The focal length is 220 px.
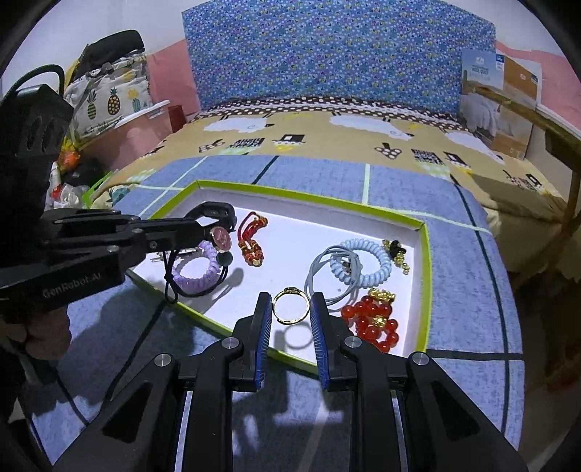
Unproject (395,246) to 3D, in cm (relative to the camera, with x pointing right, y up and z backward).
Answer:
(9.8, -0.3, -18.9)

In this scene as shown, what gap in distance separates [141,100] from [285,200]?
1.12m

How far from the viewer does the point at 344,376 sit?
6.5 centimetres

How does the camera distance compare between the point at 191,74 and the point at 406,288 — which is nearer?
the point at 406,288

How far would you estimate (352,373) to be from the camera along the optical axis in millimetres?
67

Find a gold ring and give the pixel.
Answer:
[289, 309]

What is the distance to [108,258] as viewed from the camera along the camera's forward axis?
0.08 m

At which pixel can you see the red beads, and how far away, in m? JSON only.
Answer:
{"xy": [370, 321], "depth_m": 0.137}

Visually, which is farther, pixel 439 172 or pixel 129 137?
pixel 129 137

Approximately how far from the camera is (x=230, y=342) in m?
0.08

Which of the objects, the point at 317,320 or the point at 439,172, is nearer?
the point at 317,320

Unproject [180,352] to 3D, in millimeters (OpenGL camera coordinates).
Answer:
(-85, -85, -145)

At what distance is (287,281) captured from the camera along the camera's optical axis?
0.618 ft

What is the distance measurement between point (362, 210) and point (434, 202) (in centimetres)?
13.5

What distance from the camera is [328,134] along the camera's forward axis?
67.2cm

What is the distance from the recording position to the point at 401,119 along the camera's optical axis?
871 millimetres

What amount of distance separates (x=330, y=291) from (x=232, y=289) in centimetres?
8.3

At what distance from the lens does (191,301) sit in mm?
178

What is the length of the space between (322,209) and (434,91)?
1.34 meters

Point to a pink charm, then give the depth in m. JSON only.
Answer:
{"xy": [222, 238], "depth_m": 0.166}
